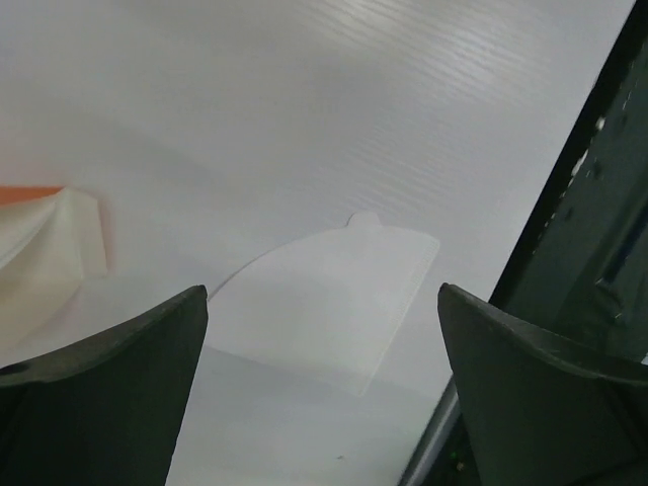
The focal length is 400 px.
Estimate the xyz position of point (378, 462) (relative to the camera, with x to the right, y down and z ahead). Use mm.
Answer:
(36, 154, 280)

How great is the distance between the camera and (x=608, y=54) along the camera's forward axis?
0.719 feet

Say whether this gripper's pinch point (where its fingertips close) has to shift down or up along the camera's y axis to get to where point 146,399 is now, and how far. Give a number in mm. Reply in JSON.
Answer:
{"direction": "down", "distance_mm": 21}

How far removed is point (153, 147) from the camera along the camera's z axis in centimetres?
20.5

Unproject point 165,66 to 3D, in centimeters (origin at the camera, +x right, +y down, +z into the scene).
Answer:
(-8.0, -8.9, 19.5)

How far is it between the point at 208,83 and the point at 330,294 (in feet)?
0.439

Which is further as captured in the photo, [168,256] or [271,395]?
[271,395]

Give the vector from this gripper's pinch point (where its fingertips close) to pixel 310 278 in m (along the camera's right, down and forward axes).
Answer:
(-0.008, 0.002, 0.086)

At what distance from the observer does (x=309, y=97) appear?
0.207 metres

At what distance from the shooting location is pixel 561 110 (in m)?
0.225

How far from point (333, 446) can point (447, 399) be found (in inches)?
3.32

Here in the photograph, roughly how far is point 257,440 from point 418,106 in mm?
232

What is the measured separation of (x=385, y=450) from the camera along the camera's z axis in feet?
0.910

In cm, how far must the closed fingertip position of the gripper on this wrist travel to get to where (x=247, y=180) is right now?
9.4

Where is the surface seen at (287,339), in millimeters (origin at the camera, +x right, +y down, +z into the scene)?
(-25, 58, 245)

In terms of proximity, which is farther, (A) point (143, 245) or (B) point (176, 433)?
(A) point (143, 245)

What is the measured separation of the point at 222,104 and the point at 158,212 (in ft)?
0.220

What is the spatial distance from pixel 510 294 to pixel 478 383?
6.20 inches

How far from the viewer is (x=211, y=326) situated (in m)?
0.237

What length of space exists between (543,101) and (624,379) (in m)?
0.203

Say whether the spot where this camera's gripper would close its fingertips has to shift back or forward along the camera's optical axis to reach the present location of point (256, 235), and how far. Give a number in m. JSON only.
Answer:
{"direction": "forward", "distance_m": 0.075}

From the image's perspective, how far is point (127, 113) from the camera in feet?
0.652

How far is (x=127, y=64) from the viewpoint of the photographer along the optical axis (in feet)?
0.632

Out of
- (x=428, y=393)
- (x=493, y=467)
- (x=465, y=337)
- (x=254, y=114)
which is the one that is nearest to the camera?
(x=493, y=467)

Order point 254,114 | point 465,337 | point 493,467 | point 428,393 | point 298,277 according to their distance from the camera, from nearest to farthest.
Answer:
point 493,467
point 465,337
point 254,114
point 298,277
point 428,393

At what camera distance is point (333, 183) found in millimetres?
221
